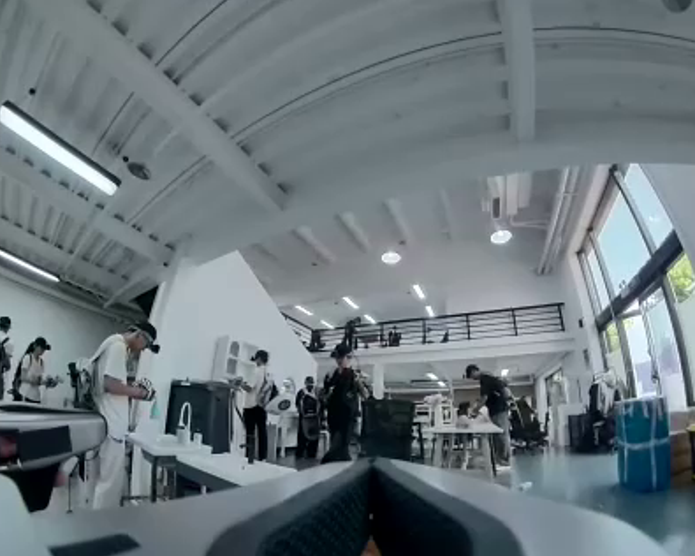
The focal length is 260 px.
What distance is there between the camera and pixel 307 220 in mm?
2372

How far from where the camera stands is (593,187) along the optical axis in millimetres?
3903

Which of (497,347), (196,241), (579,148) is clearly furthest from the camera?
(497,347)

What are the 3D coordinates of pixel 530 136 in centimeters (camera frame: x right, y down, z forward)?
(116.1, -98.4, 146.6)

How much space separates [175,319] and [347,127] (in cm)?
264.6

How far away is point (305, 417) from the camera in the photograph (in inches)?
182.40

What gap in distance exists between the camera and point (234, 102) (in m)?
1.702

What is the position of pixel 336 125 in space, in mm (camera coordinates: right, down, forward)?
(-88, -1104, 1858)

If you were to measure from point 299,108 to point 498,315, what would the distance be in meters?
6.210

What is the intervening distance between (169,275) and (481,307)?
6.414 meters

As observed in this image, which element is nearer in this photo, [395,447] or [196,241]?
[395,447]

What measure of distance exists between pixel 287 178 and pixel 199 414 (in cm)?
243.5

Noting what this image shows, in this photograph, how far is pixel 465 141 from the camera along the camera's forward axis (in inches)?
69.31

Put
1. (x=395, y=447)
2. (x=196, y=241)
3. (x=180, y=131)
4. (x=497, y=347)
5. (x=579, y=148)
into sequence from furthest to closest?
(x=497, y=347), (x=196, y=241), (x=395, y=447), (x=180, y=131), (x=579, y=148)

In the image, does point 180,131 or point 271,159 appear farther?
point 271,159

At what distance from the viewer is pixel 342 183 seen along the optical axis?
2.164 metres

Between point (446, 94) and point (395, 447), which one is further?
point (395, 447)

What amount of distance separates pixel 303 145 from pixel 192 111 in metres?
0.833

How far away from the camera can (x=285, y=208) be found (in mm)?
2391

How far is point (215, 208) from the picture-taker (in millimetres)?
2667

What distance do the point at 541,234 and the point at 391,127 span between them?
21.483ft

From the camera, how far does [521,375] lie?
5802 mm

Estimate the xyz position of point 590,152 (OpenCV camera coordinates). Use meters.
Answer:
(1.590, -0.937, 1.348)
